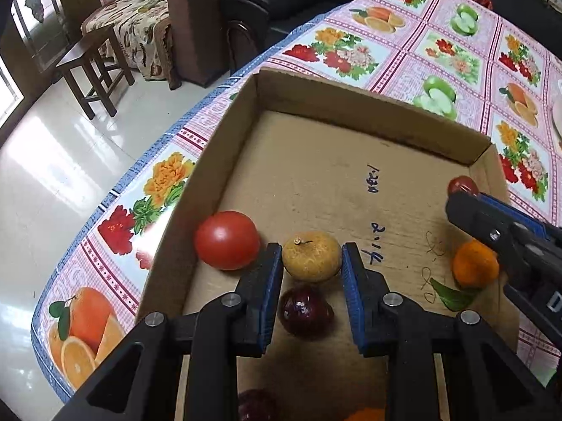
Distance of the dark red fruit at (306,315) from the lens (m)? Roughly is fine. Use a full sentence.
The depth of the dark red fruit at (306,315) is 0.11 meters.
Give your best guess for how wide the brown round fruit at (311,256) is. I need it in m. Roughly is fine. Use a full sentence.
Width-wise, the brown round fruit at (311,256) comes in at 0.03 meters.
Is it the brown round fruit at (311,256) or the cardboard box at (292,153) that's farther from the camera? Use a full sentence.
Looking at the brown round fruit at (311,256) and the cardboard box at (292,153), the one further back is the cardboard box.
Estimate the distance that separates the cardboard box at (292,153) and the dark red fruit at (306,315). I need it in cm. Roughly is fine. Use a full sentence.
Going straight from the cardboard box at (292,153) to the dark red fruit at (306,315) covers 11 centimeters.
